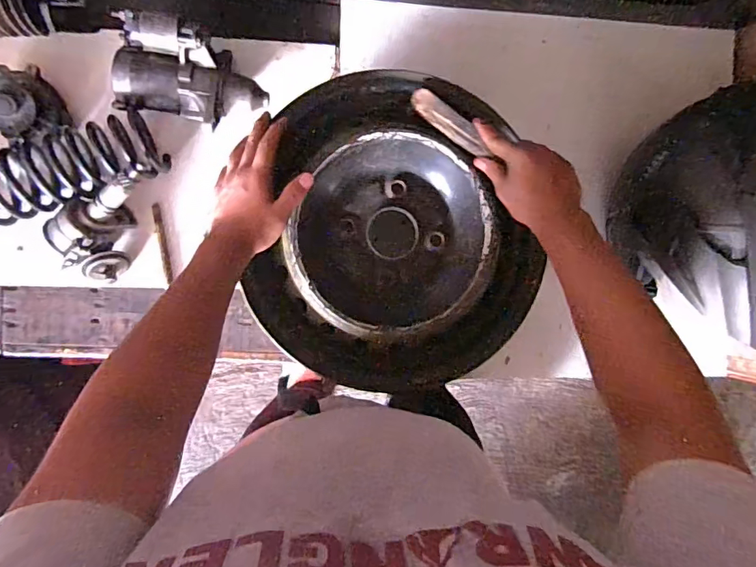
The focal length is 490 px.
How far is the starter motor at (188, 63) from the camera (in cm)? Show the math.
Endpoints: (111, 64), (269, 96)
Real size ≈ 21.8 cm
Size in the image = √((269 - 111)² + (96 - 64)²) = 161 px
Depth = focal length × real size / size in the image = 490 × 21.8 / 161 = 66.3 cm
